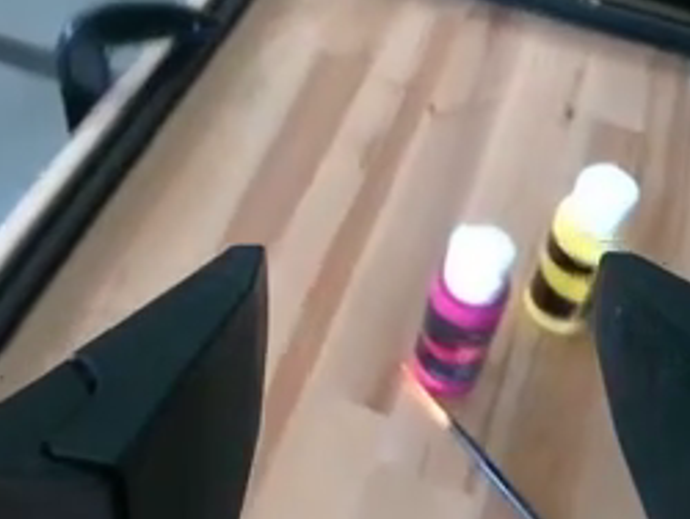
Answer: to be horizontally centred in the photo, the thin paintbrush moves left.
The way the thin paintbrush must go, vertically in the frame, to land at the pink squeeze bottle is up.
